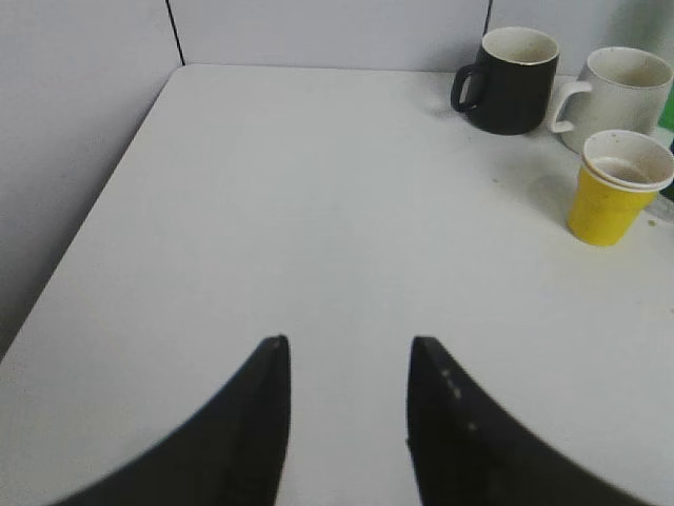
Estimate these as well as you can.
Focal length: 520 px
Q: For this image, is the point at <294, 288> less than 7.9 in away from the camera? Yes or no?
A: no
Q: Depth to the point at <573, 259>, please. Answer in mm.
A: roughly 458 mm
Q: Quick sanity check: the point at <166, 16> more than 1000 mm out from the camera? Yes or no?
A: no
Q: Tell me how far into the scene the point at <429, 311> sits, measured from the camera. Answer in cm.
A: roughly 42.2 cm
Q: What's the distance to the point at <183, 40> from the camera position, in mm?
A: roughly 671 mm
